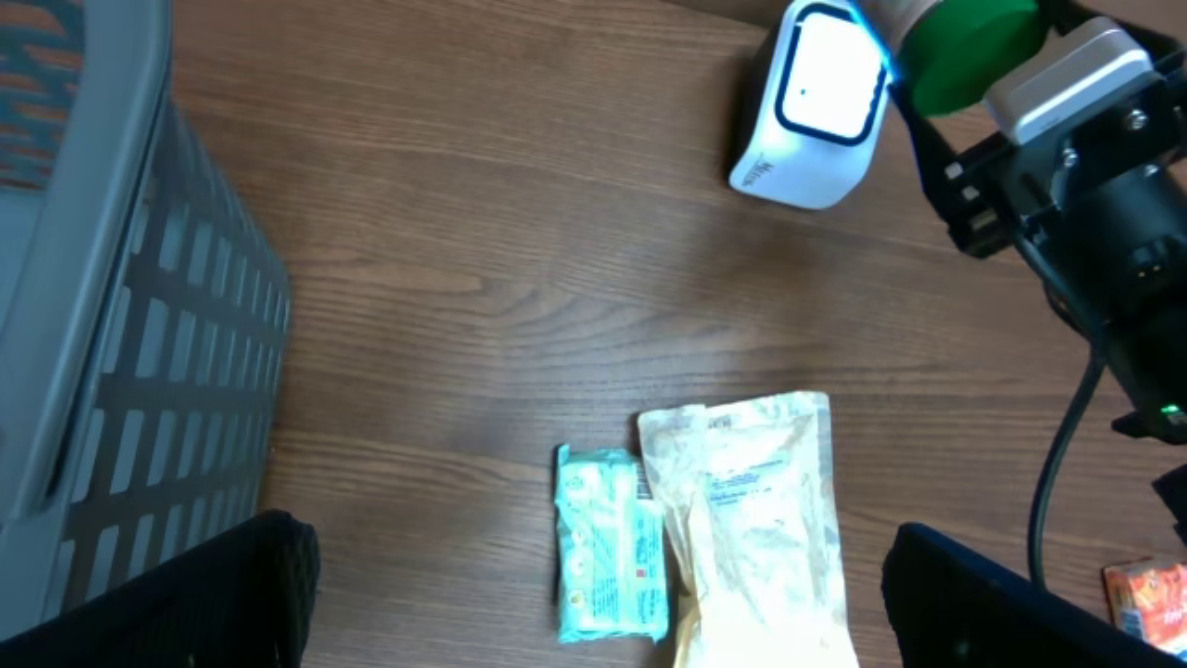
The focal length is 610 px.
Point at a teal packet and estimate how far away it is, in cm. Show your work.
Location: (607, 511)
Endpoints: (558, 545), (660, 542)
Apparent size = √((660 − 558)² + (545 − 542)²) = 102 px
Physical size ≈ 6.7 cm
Depth = focal length × physical size ÷ apparent size = 610 × 6.7 ÷ 102 = 40.1 cm
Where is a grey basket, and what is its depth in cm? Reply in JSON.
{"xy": [145, 281], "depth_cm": 18.3}
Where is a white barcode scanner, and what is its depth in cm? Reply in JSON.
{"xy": [813, 104], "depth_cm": 41.6}
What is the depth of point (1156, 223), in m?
0.238
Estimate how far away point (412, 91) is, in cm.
44.2
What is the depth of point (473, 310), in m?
0.426
